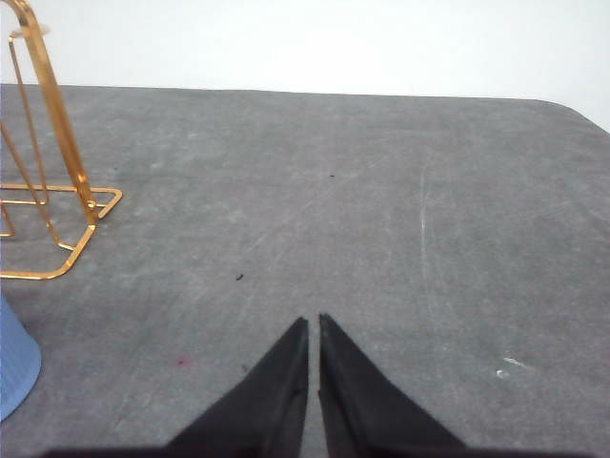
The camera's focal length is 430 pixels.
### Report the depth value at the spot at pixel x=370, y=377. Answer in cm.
8.9 cm

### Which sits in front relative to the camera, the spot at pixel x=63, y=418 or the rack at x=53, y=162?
the spot at pixel x=63, y=418

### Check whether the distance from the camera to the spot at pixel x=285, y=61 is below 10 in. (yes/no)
no

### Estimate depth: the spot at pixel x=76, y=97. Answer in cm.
63.3 cm

